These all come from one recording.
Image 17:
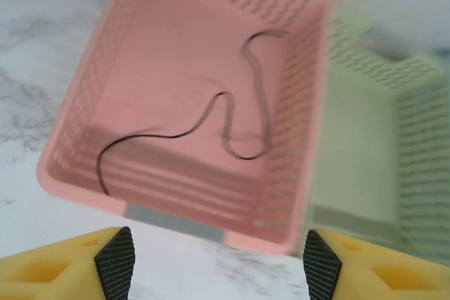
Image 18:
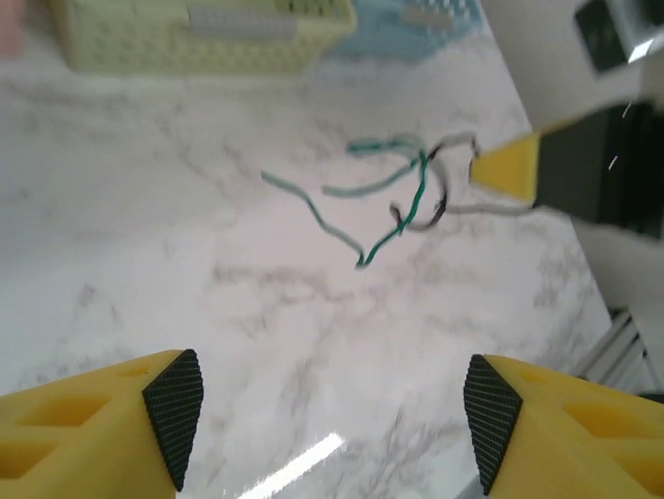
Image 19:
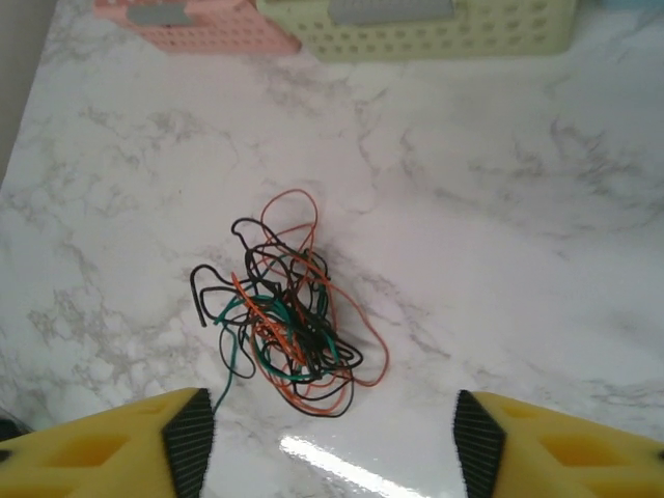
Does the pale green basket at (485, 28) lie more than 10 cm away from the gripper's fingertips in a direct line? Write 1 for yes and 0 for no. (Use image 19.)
1
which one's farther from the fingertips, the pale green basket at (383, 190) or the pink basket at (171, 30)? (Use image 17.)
The pale green basket.
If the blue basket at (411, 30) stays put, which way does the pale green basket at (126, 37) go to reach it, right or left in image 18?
Right.
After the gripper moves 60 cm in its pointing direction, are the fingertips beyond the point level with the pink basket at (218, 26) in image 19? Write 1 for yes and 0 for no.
1
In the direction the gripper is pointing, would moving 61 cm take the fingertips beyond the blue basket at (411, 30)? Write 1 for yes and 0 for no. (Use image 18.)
1
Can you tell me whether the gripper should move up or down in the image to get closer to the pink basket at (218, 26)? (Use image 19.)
Up.
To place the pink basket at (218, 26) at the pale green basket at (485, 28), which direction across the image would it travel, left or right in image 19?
Right.
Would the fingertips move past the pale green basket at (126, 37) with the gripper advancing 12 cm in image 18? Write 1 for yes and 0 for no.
0
